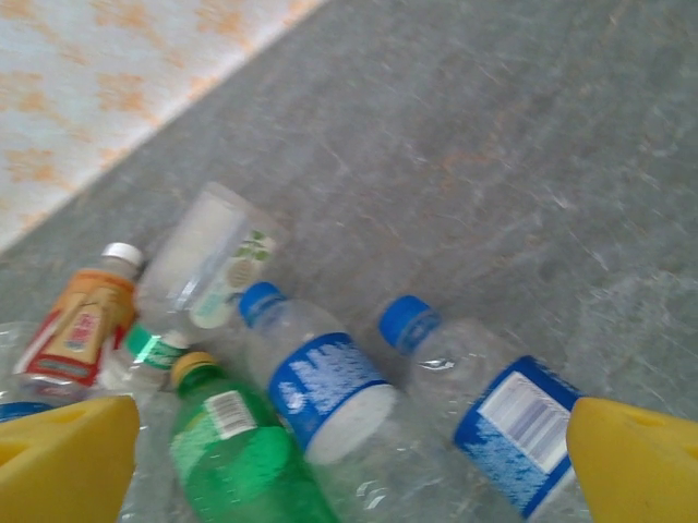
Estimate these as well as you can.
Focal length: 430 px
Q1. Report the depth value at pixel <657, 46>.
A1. about 26.4 cm

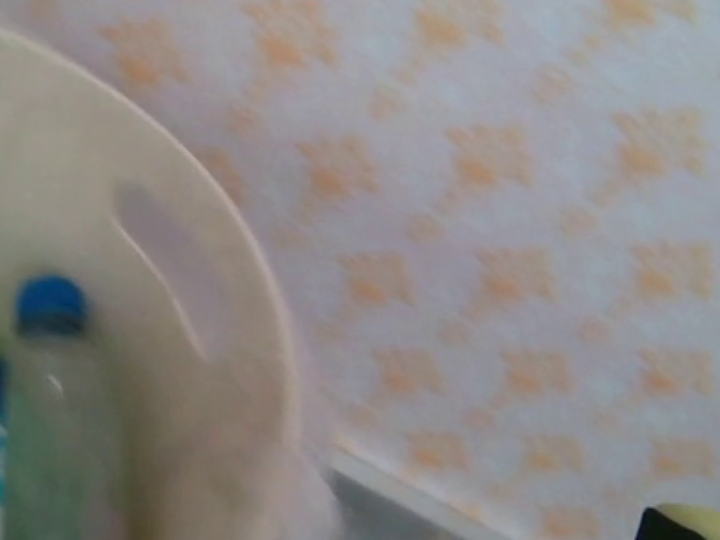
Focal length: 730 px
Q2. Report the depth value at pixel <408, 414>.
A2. about 61.5 cm

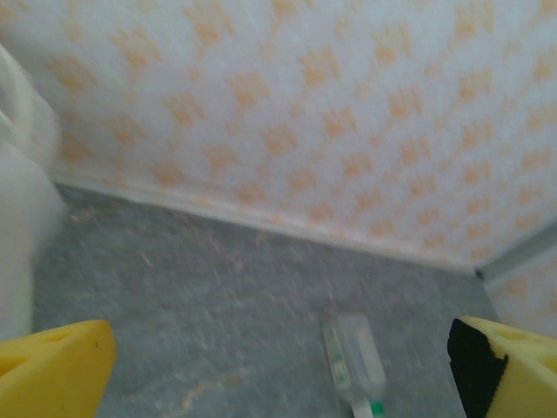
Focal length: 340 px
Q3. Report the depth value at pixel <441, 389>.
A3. about 55.1 cm

